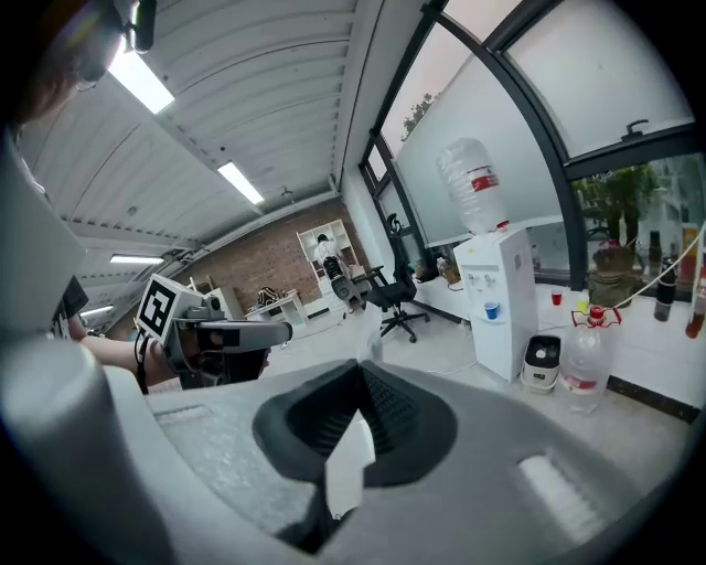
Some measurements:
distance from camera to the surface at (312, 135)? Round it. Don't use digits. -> seven feet
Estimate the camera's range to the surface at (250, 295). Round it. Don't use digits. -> twelve feet
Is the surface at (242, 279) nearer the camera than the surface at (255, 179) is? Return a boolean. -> false
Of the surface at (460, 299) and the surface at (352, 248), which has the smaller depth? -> the surface at (460, 299)
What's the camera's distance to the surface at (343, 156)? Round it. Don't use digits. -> eight feet
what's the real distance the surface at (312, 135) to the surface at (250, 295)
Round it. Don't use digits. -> twelve feet
